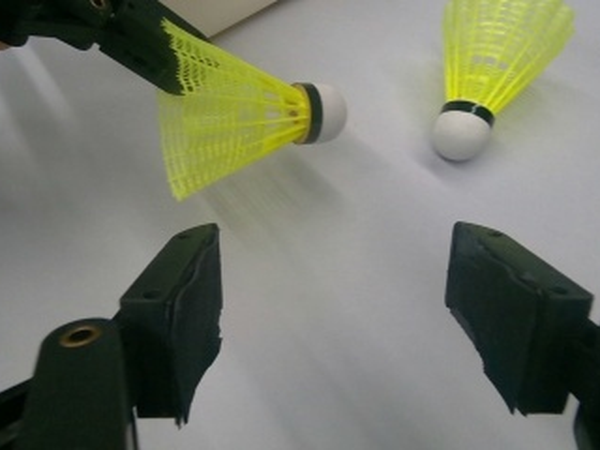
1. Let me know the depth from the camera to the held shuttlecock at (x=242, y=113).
approximately 16.3cm
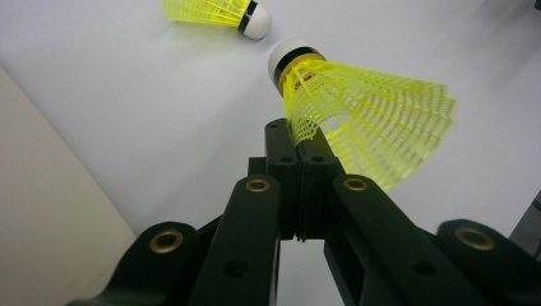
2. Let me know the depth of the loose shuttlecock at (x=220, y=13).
approximately 21.7cm
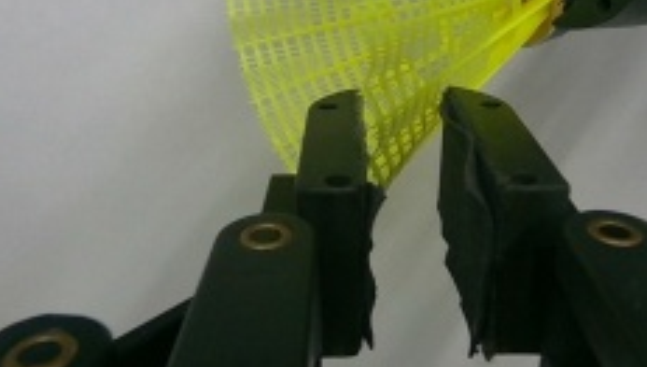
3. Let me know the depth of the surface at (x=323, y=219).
approximately 7.6cm
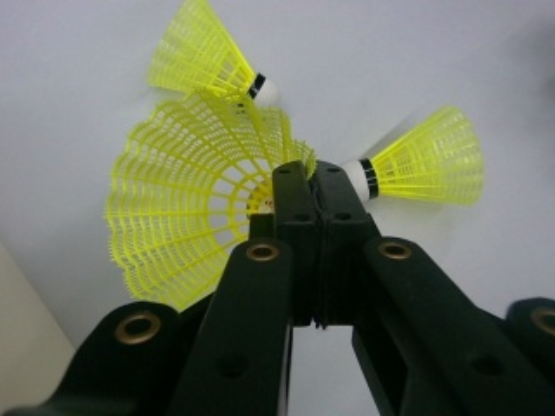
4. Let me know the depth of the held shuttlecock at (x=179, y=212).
approximately 16.4cm
